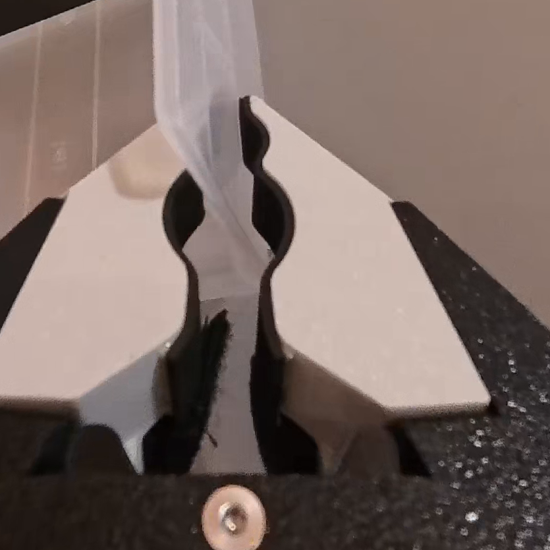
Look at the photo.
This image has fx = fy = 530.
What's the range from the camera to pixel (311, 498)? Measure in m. 0.058
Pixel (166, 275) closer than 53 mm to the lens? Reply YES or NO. NO
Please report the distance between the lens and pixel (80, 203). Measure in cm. 9.1
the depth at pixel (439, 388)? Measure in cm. 7.3
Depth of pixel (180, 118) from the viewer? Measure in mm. 92
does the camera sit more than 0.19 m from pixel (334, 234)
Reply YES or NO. NO
